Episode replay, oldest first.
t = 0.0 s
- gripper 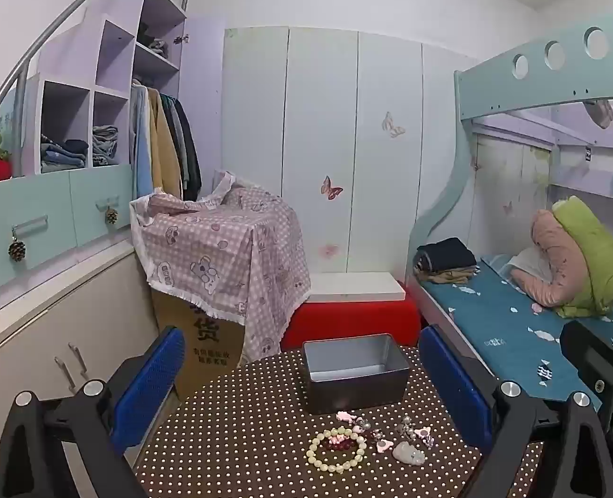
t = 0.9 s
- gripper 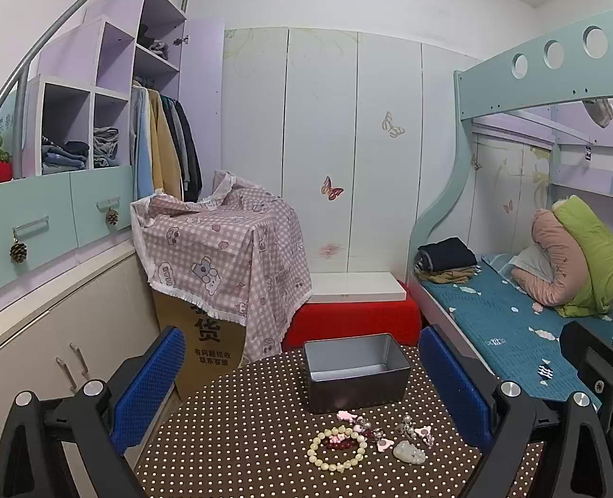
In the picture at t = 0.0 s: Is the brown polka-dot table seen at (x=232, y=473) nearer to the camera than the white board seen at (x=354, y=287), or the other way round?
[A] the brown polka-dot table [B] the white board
A
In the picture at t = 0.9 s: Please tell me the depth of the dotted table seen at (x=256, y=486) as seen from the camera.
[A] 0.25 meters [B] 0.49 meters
A
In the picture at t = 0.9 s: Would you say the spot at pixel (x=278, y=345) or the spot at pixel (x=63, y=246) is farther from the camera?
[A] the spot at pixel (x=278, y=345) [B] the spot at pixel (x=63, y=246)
A
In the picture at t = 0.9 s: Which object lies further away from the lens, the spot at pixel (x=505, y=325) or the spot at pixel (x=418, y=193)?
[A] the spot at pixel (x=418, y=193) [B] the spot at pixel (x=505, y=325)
A
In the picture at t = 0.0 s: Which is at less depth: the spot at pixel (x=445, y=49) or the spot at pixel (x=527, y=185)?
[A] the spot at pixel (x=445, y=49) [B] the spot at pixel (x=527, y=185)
A
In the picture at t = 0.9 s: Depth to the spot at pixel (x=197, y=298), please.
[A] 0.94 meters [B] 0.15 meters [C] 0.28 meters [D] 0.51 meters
A
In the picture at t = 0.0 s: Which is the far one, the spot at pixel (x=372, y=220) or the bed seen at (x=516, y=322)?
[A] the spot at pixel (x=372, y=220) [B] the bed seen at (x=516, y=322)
A
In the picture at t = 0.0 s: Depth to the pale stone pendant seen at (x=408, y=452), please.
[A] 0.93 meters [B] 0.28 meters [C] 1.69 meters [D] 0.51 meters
B
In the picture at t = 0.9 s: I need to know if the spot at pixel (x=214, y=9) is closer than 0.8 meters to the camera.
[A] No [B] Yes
A
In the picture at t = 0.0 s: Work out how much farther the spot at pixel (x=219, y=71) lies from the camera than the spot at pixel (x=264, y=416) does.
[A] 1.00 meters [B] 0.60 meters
A
